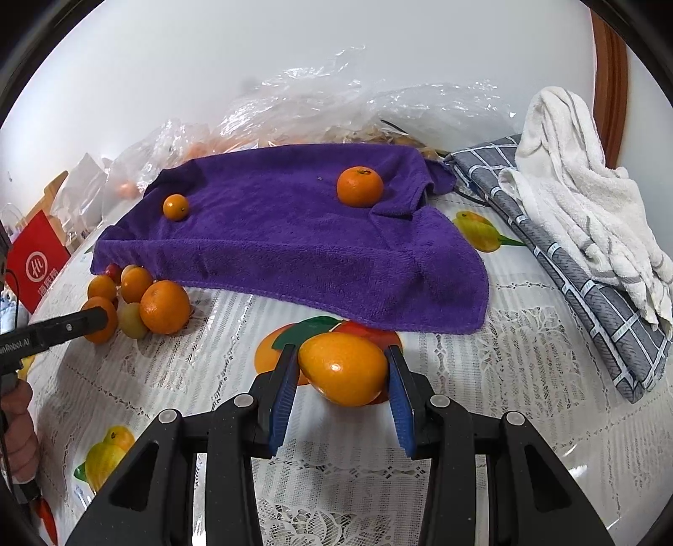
In this image, is point (486, 452) over 3 centimetres away from the camera?
yes
Is the rumpled purple towel seen at (294, 234) more remote from the camera than point (351, 434)?
yes
What's the camera depth reading for point (541, 232)? No need to be exact.
about 16 centimetres
Tell me the distance between point (486, 452) and the rumpled purple towel seen at (294, 234). No need to be exact.
about 20 centimetres
Estimate how far from the lens point (201, 368) is. No need to be exact.
about 14 centimetres
From the camera, how far is point (539, 148)? No need to be exact.
about 21 centimetres
Of the two, point (242, 118) and point (326, 188), which is closest to the camera?
point (326, 188)
For the log: distance between point (541, 232) and point (201, 368)? No need to be exact.
about 27 centimetres
